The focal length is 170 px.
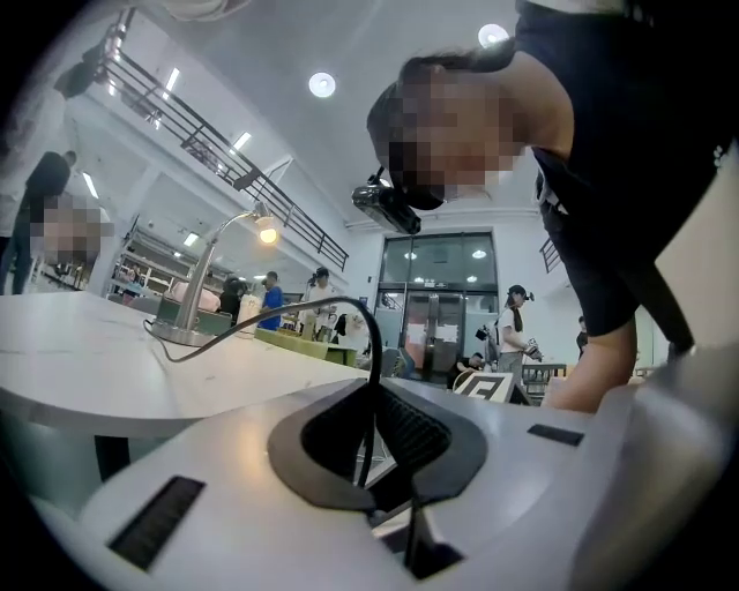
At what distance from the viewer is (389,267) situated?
550.5 centimetres

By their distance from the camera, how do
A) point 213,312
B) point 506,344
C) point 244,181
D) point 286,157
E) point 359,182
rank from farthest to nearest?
point 359,182, point 286,157, point 244,181, point 506,344, point 213,312

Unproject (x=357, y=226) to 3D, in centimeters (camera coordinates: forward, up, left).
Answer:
(581.7, 237.1, 42.6)

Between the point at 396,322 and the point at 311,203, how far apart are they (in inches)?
161.32

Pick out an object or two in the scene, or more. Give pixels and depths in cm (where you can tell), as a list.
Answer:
- white table (117, 358)
- lamp (268, 231): 48.3 cm

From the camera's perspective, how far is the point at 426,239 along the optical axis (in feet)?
17.44

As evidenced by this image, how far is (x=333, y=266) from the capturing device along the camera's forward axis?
483.6 centimetres

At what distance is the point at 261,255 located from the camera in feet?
12.43

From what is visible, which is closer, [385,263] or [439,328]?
[439,328]

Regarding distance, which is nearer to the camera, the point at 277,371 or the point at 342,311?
the point at 277,371

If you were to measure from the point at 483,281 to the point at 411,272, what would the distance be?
2.05 meters

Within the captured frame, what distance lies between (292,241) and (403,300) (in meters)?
3.29

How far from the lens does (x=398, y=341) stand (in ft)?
15.31

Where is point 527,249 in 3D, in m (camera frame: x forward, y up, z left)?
(3.729, 1.230, -4.282)

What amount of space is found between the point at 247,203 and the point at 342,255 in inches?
136.42

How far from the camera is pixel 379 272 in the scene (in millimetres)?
5418

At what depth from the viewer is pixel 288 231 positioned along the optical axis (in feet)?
11.13

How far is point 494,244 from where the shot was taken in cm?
421.0
